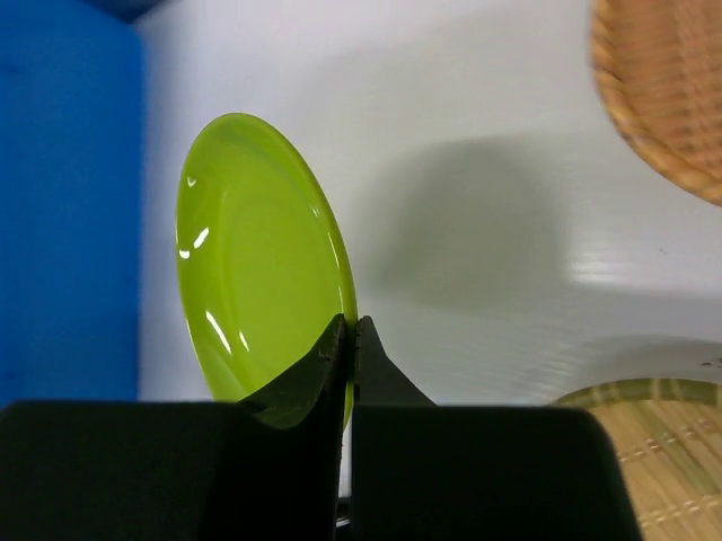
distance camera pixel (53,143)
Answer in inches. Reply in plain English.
Around 15.9 inches.
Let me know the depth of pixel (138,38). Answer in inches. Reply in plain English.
About 18.5 inches from the camera.
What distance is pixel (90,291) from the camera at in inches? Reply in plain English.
About 17.5 inches from the camera.
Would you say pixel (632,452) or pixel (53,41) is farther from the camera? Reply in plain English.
Pixel (53,41) is further away.
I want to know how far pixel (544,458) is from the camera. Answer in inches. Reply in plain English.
Roughly 1.2 inches from the viewpoint.
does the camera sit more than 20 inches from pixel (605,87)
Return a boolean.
false
